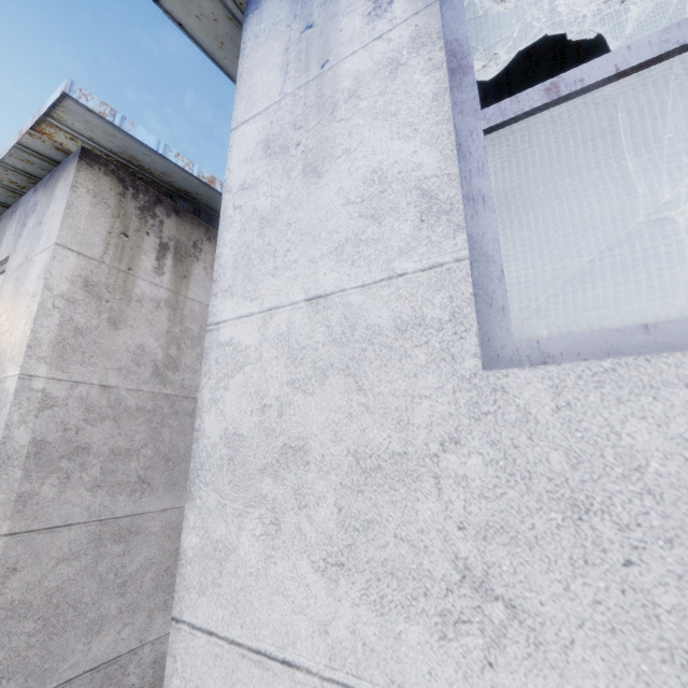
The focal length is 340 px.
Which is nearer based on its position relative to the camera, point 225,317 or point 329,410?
point 329,410

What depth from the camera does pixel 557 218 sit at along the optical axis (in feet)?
19.9

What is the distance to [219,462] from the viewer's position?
160 cm

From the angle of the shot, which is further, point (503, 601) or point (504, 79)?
point (504, 79)

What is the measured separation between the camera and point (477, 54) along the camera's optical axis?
125 inches

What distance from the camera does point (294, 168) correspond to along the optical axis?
6.11ft

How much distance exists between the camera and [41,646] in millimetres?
3039

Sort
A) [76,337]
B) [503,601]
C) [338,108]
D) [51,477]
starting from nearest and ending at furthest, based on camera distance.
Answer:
[503,601] < [338,108] < [51,477] < [76,337]

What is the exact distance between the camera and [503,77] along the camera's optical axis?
11.2 ft

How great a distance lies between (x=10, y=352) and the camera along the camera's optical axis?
344 centimetres

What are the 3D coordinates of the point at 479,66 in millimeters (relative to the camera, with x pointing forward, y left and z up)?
(3277, -1296, 2647)

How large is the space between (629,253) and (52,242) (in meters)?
10.3

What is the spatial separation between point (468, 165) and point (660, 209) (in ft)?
23.3

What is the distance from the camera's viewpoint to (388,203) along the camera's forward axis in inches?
58.0

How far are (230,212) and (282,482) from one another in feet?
5.15

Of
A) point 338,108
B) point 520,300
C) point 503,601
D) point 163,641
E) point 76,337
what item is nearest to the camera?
point 503,601

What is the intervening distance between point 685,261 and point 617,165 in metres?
5.21

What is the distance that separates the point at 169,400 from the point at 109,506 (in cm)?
128

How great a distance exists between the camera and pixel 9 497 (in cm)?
300

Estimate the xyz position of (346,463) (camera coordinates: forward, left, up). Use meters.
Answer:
(1.27, -0.01, -0.44)

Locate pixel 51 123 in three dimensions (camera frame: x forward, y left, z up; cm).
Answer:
(364, 310, 234)

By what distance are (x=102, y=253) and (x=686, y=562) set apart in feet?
16.5

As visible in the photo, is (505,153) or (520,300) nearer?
(505,153)
